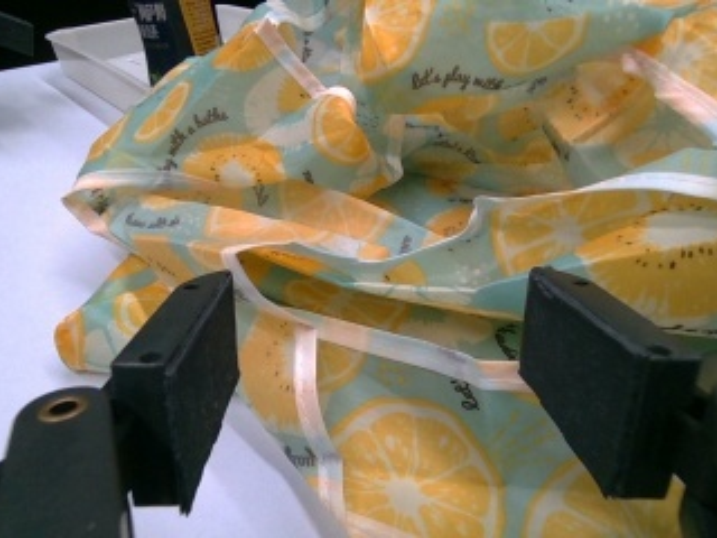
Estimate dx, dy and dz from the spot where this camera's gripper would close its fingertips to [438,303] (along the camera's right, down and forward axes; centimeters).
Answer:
(1.9, 0.4, 3.3)

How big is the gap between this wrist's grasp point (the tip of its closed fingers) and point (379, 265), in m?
0.037

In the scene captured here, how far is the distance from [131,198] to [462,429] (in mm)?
155

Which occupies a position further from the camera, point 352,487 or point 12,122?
point 12,122

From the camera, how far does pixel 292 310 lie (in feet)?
0.505

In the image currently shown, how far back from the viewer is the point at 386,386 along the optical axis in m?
0.143

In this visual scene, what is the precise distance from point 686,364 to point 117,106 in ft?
1.414

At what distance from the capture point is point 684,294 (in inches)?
4.65

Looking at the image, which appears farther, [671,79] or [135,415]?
[671,79]

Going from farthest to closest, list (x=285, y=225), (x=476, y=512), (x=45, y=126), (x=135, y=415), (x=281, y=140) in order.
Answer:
1. (x=45, y=126)
2. (x=281, y=140)
3. (x=285, y=225)
4. (x=476, y=512)
5. (x=135, y=415)

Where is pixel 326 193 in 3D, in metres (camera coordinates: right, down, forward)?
(-0.013, -0.029, 0.189)

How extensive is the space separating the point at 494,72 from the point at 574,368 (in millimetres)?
134

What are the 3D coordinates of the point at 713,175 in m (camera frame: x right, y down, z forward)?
(0.083, -0.022, 0.117)

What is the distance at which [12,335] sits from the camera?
0.189m

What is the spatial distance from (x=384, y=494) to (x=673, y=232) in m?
0.098

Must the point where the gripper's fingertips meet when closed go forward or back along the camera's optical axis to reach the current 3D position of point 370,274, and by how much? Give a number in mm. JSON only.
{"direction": "forward", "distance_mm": 36}

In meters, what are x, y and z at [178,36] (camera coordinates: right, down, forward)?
(-0.114, -0.146, 0.301)

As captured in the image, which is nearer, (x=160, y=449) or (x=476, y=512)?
(x=160, y=449)

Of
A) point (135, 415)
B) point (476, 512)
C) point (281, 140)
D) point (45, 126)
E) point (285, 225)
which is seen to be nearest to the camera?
point (135, 415)

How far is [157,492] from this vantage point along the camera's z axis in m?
0.070

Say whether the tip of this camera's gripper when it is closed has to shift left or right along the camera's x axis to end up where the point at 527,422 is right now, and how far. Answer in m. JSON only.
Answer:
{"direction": "right", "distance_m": 0.039}

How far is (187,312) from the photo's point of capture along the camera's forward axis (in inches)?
3.26

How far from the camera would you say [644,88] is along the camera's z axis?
0.151 metres

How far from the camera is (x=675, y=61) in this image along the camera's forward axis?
0.472ft

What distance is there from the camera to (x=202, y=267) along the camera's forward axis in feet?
0.526

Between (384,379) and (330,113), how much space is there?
0.344ft

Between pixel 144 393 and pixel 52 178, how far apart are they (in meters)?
0.293
